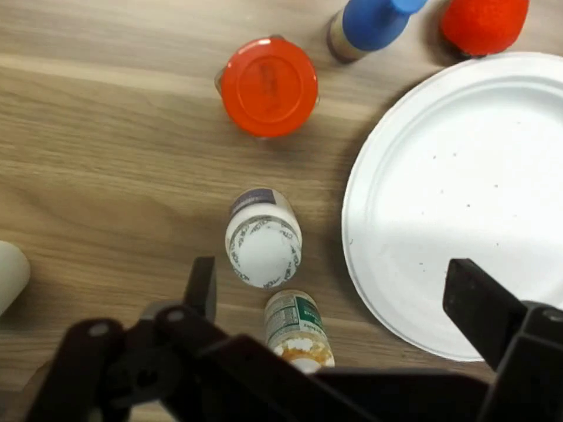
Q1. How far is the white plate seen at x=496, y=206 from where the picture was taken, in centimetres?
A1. 32.6cm

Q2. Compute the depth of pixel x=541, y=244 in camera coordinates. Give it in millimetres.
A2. 335mm

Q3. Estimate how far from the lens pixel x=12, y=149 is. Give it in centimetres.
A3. 29.3cm

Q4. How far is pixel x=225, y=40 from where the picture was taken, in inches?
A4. 11.3in

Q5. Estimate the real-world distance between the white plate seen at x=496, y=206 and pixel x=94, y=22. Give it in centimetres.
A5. 31.0cm

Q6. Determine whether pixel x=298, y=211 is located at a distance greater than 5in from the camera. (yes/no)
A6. yes

